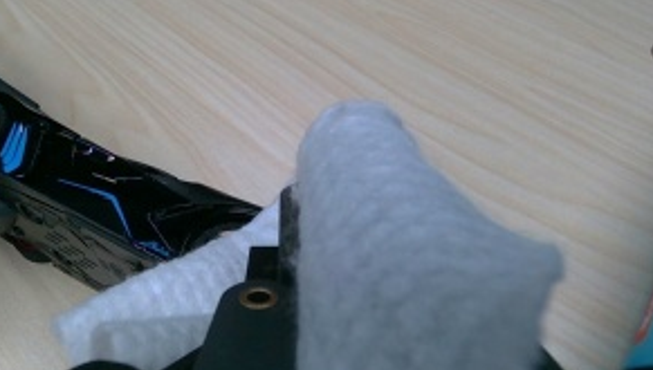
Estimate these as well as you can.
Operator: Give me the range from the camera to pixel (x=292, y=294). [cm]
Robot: approximately 7.5 centimetres
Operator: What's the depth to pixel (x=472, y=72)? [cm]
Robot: approximately 27.4 centimetres
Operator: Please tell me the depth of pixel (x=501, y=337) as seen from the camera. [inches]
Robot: approximately 2.5 inches
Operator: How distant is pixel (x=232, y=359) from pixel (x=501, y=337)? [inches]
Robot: approximately 1.3 inches
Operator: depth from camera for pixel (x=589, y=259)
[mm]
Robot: approximately 206 millimetres
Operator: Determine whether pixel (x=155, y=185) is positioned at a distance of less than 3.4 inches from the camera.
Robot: no
